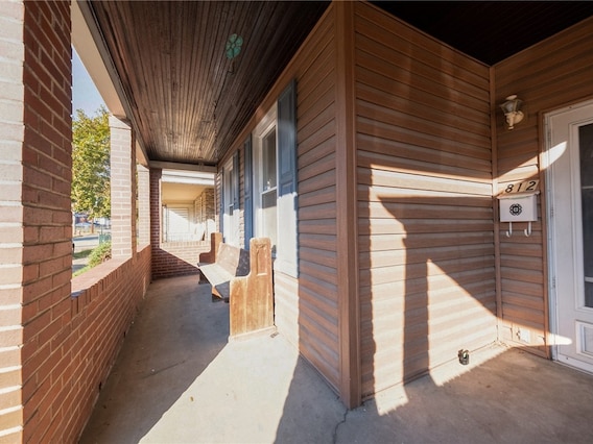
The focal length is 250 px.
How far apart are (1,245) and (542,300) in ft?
12.7

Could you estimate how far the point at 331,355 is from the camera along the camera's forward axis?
80.4 inches

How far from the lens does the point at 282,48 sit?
97.0 inches

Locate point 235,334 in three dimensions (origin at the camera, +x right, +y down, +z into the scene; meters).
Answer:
(-0.71, 1.28, 2.82)

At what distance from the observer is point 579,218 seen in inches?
91.4

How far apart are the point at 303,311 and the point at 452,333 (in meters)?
1.41

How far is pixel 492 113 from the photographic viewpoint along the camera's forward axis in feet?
9.11

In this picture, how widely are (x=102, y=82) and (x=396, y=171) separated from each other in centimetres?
307

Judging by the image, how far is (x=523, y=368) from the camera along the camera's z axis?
7.73ft

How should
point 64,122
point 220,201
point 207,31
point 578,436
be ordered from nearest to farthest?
point 64,122
point 578,436
point 207,31
point 220,201

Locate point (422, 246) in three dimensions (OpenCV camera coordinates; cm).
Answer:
(109, 21, 225)

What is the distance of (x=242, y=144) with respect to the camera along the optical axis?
14.9ft

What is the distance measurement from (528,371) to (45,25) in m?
4.14

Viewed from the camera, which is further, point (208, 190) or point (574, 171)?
point (208, 190)

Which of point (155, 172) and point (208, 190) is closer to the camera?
point (155, 172)

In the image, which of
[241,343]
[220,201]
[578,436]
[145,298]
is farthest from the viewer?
[220,201]

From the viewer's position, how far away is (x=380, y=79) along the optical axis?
2.01 metres

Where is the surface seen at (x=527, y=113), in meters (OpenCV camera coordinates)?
(2.26, -1.07, 2.58)

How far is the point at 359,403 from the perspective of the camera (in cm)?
187

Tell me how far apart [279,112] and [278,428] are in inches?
114

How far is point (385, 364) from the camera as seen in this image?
6.70 feet

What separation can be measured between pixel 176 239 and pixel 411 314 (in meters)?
14.4

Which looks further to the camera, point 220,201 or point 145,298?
point 220,201
